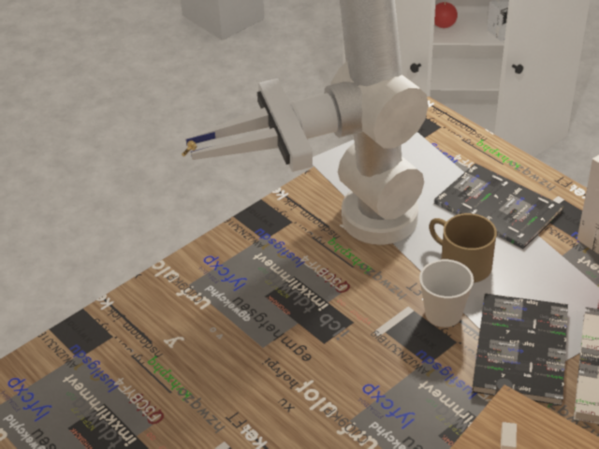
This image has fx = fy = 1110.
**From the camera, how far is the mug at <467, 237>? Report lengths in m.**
1.84m

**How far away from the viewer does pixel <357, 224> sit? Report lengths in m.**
1.86m

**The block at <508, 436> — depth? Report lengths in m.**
1.33m

